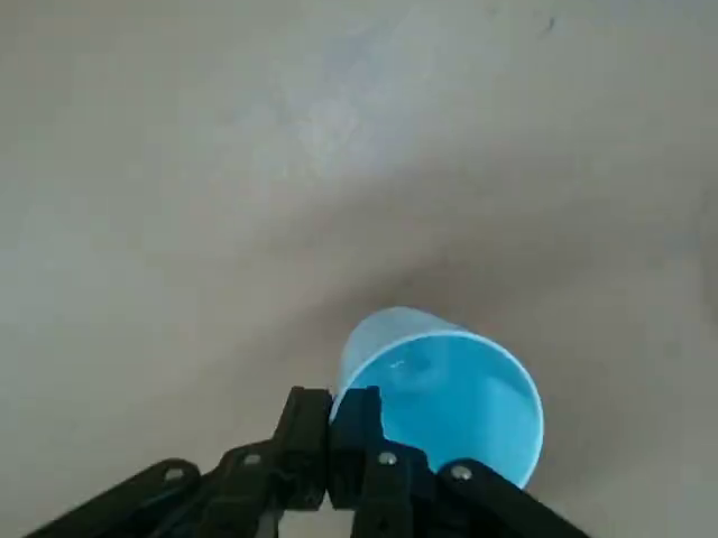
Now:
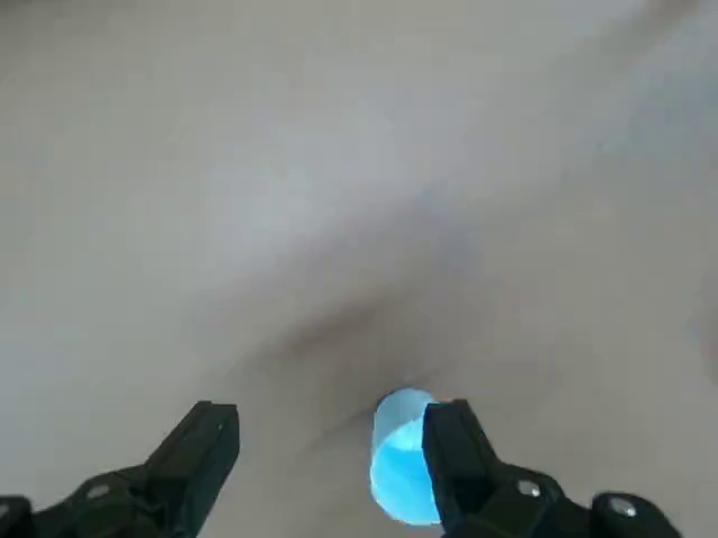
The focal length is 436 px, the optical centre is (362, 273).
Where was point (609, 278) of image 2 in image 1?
[595, 154]
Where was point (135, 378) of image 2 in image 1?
[25, 233]
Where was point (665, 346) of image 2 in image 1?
[657, 248]
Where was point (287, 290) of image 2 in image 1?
[190, 142]
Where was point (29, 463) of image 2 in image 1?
out of view
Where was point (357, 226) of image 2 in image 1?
[273, 64]
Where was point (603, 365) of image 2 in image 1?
[573, 265]
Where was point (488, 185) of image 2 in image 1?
[445, 16]
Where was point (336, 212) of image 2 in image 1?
[247, 43]
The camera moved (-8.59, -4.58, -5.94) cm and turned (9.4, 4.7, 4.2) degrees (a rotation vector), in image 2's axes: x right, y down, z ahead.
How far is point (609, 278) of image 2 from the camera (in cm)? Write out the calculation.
Match in image 1: (595, 154)
Lens distortion: small
With the camera's turn undone = (595, 154) rotated by (-9.4, -4.7, -4.2) degrees = (538, 217)
Parallax in x = 538 - 609 = -71 px
Pixels from centre = 538 - 362 = 176 px
Depth = (focal length × move right - pixels from centre × move ahead) / parallax = (436 × (-8.59) - 176 × (-5.94)) / (-71) = (-3745.24 - (-1045.44)) / (-71) = -2699.8 / (-71) = 38.0 cm
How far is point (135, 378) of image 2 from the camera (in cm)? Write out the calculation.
Match in image 1: (25, 233)
Lens distortion: small
With the camera's turn undone = (25, 233) rotated by (-9.4, -4.7, -4.2) degrees = (-37, 332)
Parallax in x = -37 - 135 = -172 px
Pixels from centre = -37 - 362 = -399 px
Depth = (focal length × move right - pixels from centre × move ahead) / parallax = (436 × (-8.59) - (-399) × (-5.94)) / (-172) = (-3745.24 - 2370.06) / (-172) = -6115.3 / (-172) = 35.6 cm
